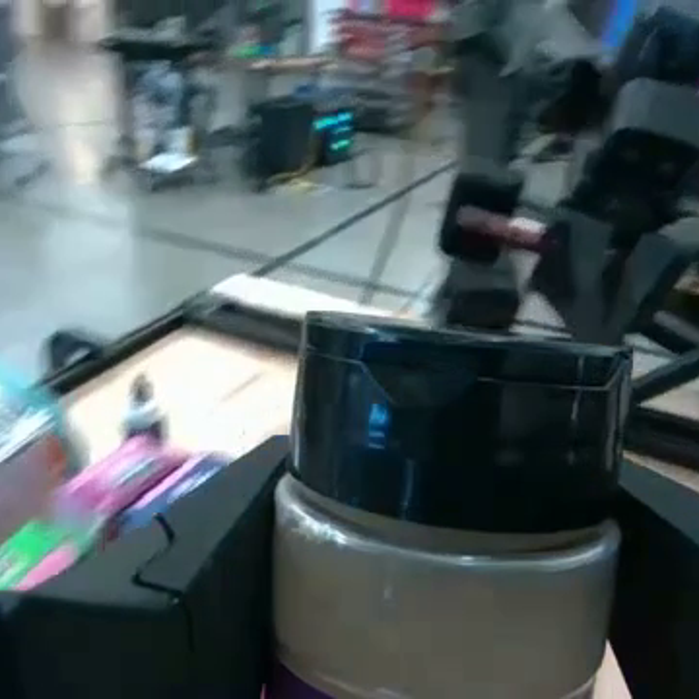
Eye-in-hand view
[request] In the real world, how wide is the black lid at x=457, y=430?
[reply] About 2.3 centimeters.
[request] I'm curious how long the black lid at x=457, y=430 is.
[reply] About 4.2 centimeters.
